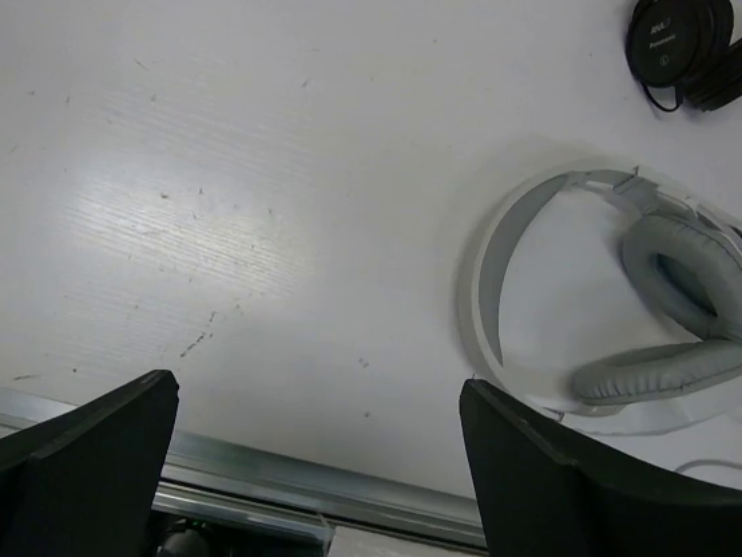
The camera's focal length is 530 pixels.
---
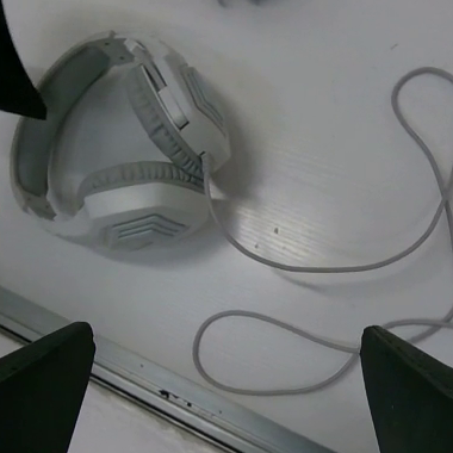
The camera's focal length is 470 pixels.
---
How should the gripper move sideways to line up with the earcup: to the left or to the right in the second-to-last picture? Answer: Right
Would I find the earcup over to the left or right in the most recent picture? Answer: Left
